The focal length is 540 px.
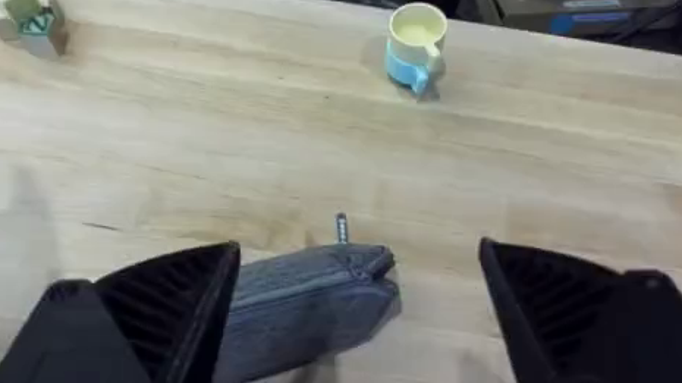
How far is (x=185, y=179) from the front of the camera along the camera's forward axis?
1.669 feet

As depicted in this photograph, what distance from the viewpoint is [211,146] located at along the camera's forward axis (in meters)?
0.528

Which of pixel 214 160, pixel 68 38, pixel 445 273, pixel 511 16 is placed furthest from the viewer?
pixel 511 16

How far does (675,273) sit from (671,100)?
0.209m

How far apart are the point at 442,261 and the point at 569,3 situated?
1.550 m

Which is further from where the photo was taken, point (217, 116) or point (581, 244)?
point (217, 116)

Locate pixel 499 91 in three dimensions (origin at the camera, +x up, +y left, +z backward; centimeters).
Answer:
(10.8, -17.2, -58.1)

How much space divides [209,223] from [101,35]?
0.257 m

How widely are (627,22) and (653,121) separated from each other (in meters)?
1.407

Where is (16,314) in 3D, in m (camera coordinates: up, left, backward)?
(-0.101, 0.265, -0.443)

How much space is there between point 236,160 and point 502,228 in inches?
10.29

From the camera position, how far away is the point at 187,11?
607 mm

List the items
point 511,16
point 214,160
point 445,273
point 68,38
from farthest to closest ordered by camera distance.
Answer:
point 511,16 → point 68,38 → point 214,160 → point 445,273

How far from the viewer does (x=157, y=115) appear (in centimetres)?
54.1

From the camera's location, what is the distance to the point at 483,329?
0.457m

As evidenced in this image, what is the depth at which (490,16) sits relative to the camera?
1742 mm

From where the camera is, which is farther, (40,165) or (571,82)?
(571,82)

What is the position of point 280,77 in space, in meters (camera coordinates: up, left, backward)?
(0.121, 0.063, -0.571)

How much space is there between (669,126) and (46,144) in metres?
0.637

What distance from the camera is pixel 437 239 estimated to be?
1.621 ft

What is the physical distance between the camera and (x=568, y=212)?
0.516m

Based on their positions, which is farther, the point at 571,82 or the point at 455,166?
the point at 571,82

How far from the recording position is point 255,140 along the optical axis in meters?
0.533
